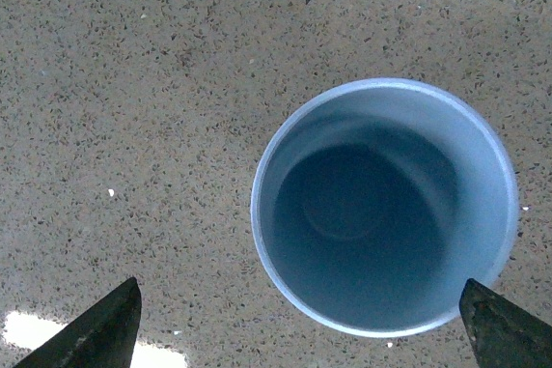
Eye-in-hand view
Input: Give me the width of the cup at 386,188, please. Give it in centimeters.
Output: 7.7
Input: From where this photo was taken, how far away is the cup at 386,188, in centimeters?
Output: 21.0
